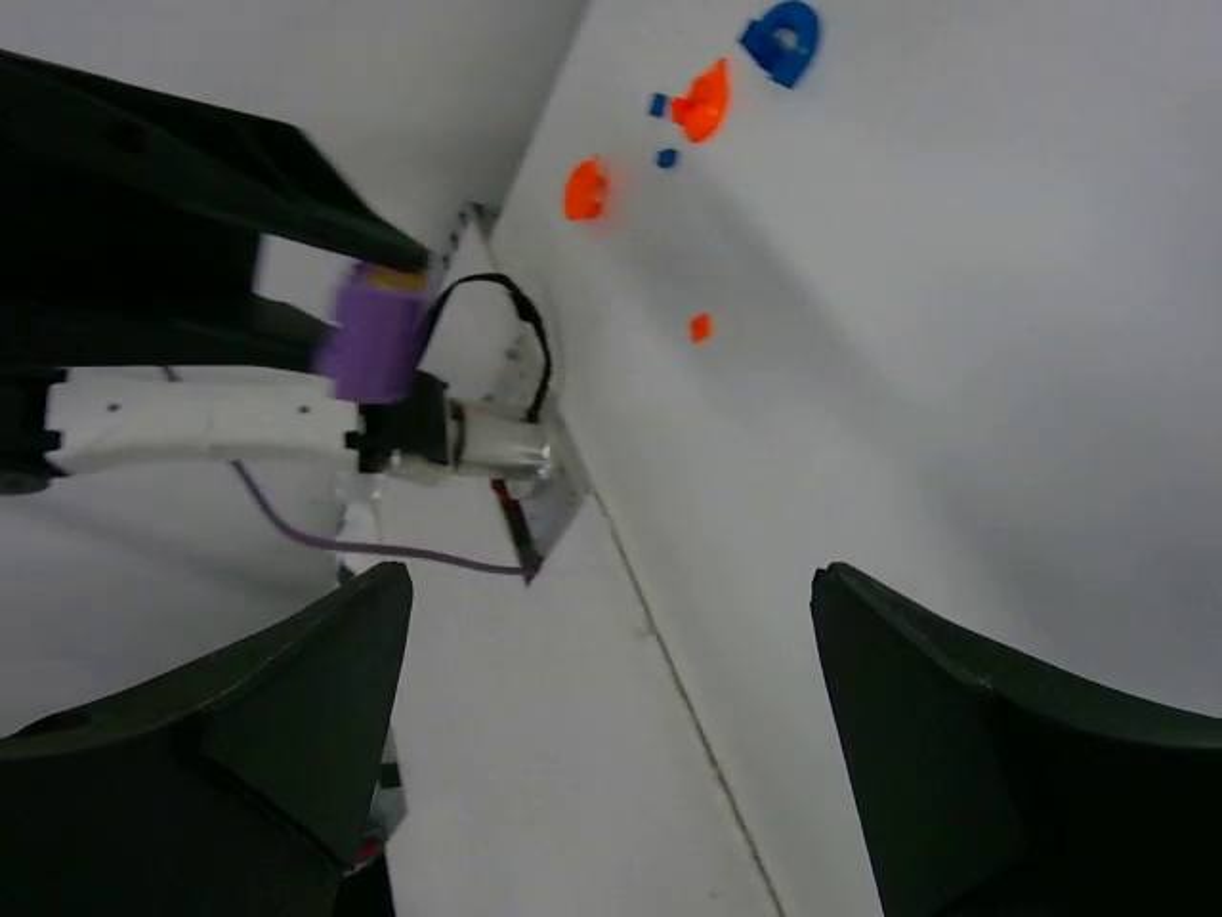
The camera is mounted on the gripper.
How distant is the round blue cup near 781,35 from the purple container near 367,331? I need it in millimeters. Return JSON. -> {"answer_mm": 374}
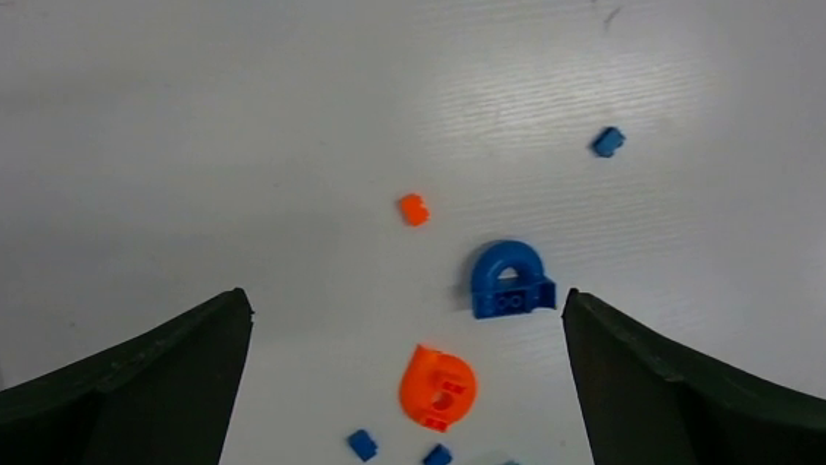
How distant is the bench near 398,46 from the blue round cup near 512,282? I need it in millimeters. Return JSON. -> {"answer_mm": 143}
